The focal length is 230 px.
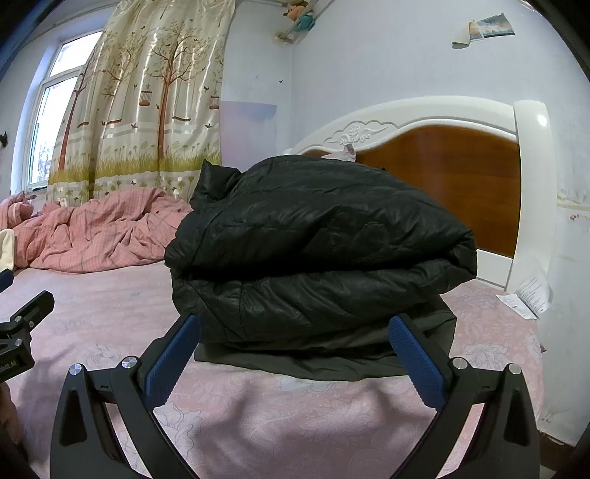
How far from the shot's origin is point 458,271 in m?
0.142

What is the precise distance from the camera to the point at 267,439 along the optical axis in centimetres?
12.4

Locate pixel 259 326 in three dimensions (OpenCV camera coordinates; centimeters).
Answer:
(-2.8, 6.4, 17.7)

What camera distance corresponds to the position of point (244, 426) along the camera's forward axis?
0.137 m

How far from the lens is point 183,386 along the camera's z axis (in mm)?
175

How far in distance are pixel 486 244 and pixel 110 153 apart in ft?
5.605

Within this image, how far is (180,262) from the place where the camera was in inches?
7.31

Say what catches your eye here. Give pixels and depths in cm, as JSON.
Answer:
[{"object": "flat dark garment", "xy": [332, 361], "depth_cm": 20.9}, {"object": "black puffy jacket", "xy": [316, 251], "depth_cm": 16.6}, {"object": "pink bed sheet", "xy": [110, 316], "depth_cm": 27.5}]

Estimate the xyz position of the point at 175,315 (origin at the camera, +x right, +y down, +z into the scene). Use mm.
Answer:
(-189, 109, 316)

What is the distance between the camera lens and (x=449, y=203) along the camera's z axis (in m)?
0.508

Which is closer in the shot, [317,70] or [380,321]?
[380,321]

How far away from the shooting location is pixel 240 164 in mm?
1379

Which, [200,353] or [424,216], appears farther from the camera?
[200,353]

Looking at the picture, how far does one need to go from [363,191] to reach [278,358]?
0.182 metres

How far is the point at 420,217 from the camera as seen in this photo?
0.149 metres

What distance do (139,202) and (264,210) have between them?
0.807 meters

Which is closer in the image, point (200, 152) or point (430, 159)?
point (430, 159)

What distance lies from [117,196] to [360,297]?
0.926 meters
